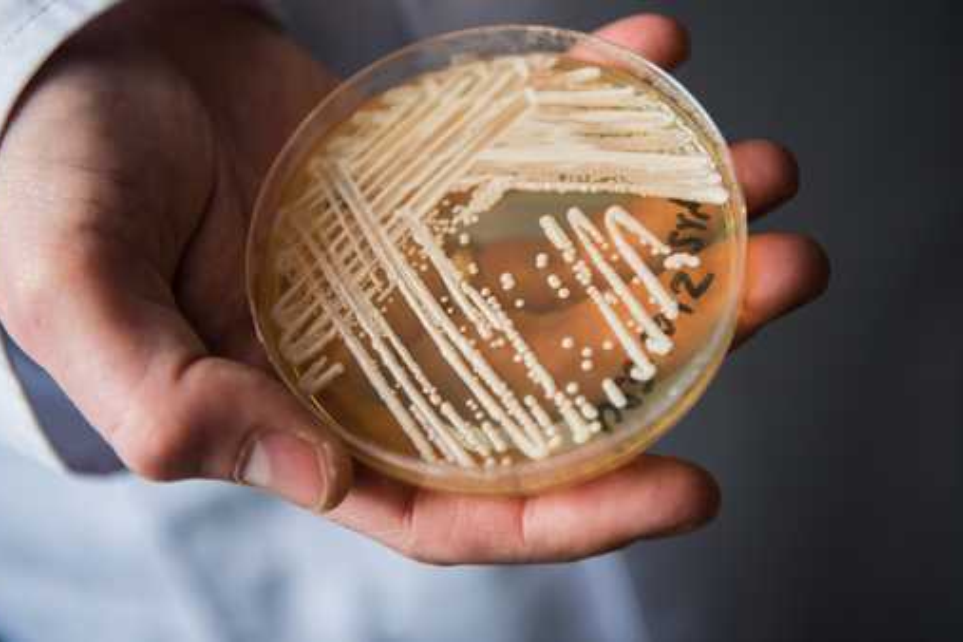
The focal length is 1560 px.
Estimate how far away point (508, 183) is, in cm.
29.1
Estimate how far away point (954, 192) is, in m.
0.361
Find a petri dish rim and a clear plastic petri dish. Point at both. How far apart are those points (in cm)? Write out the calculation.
Petri dish rim: pixel (435, 59), depth ≈ 31.2 cm
Clear plastic petri dish: pixel (498, 259), depth ≈ 27.9 cm
Difference in the image plane ≈ 4.3 cm
Depth difference = 31.2 - 27.9 = 3.3 cm
Total distance = sqrt(difference in the image plane^2 + depth difference^2) = sqrt(4.3^2 + 3.3^2) = 5.4 cm
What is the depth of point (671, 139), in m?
0.290
